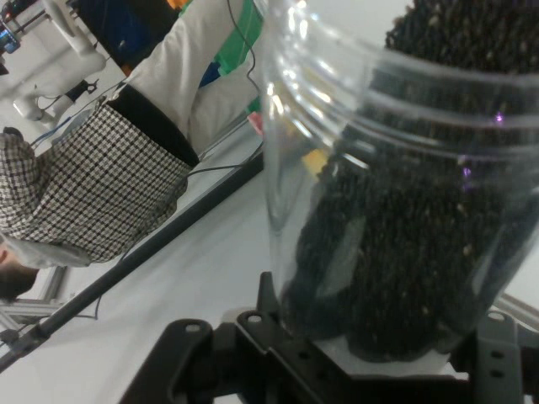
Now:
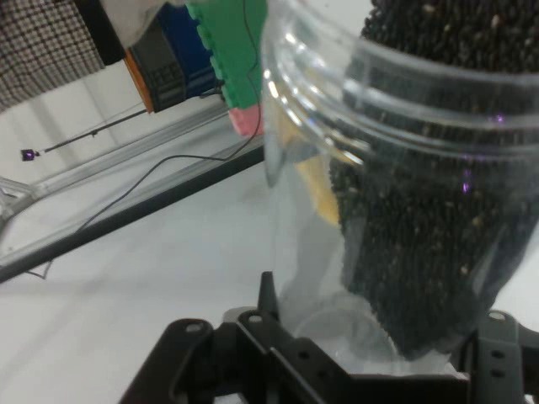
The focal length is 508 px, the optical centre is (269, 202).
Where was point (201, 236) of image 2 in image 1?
[246, 245]
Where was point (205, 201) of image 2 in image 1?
[243, 209]
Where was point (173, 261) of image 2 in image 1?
[224, 274]
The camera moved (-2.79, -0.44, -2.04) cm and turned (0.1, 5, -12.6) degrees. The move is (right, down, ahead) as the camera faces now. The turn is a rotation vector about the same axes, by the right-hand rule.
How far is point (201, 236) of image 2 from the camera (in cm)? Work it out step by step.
Same point in image 1: (246, 245)
Lens distortion: small
With the camera's turn undone = (246, 245) rotated by (-0.1, -5, 12.6) degrees = (193, 235)
Disparity in x = 193 − 201 = -8 px, too small to triangulate
Depth by eye ≈ 168.8 cm
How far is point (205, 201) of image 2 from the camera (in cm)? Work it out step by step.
Same point in image 1: (243, 209)
Lens distortion: small
With the camera's turn undone = (243, 209) rotated by (-0.1, -5, 12.6) degrees = (198, 199)
Disparity in x = 198 − 205 = -7 px, too small to triangulate
Depth by eye ≈ 195.9 cm
